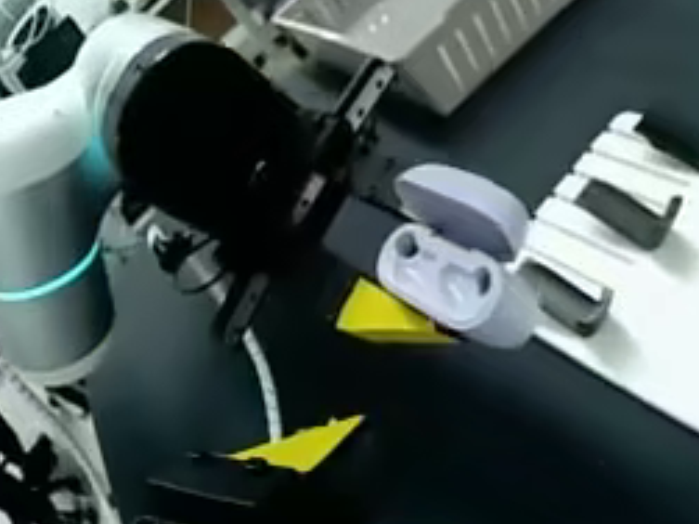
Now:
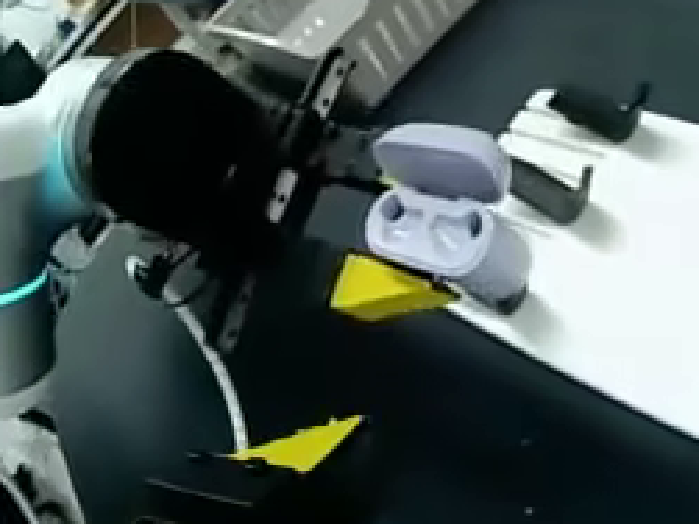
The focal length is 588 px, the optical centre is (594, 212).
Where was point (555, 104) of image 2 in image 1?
[641, 128]
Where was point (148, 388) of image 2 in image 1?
[195, 379]
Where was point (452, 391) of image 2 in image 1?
[523, 409]
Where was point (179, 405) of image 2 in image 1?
[228, 399]
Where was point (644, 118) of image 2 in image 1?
out of view
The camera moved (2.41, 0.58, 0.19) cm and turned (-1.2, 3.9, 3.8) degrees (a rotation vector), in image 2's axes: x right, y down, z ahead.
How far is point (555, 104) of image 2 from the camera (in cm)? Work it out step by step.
Same point in image 1: (641, 128)
Lens distortion: small
With the camera's turn undone = (641, 128) rotated by (1.2, -3.9, -3.8) degrees = (595, 114)
Parallax in x = 595 − 555 = 40 px
Pixels from centre = 595 − 594 = 1 px
Depth = (focal length × move right − pixels from centre × move ahead) / parallax = (588 × 2.41 − 1 × 0.19) / 40 = (1417.08 − 0.19) / 40 = 1416.89 / 40 = 35.4 cm
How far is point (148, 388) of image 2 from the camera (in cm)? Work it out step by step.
Same point in image 1: (195, 379)
Lens distortion: too large to triangulate
Estimated depth ≈ 37.6 cm
